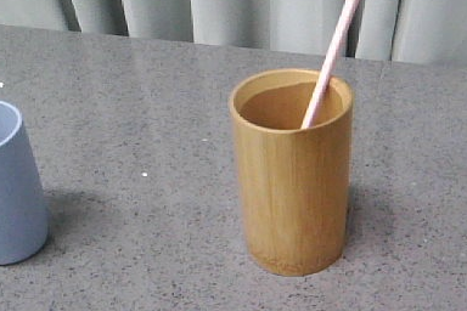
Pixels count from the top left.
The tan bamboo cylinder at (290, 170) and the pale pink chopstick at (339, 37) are 10.0cm apart.
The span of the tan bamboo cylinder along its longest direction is 14.7cm.
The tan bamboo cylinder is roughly 7.6cm across.
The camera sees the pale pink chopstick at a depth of 40.1cm.
